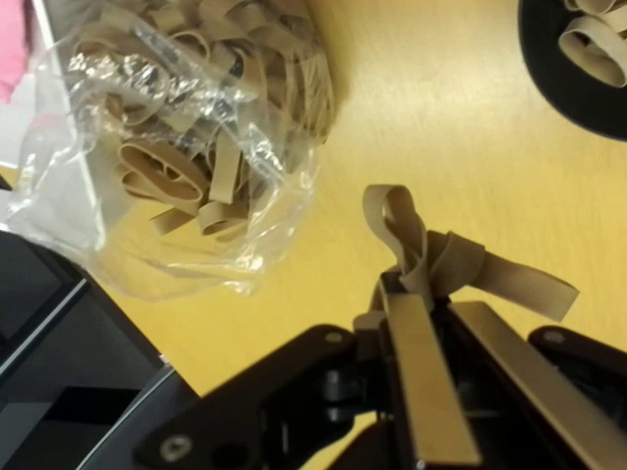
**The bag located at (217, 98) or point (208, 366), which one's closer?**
the bag located at (217, 98)

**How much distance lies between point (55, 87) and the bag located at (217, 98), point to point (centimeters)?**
about 7.8 centimeters

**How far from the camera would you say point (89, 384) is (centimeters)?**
about 309.6 centimeters

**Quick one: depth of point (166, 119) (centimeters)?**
about 22.5 centimeters

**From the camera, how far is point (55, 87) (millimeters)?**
about 229 millimeters

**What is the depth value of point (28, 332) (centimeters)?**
about 222.7 centimeters

